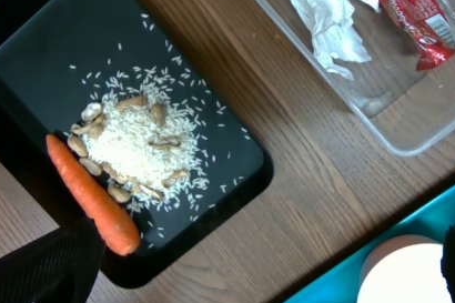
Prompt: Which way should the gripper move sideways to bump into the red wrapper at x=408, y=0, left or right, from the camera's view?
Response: right

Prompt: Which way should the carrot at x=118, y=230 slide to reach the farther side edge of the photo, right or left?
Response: right

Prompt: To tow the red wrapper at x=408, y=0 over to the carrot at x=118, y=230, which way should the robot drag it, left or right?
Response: left

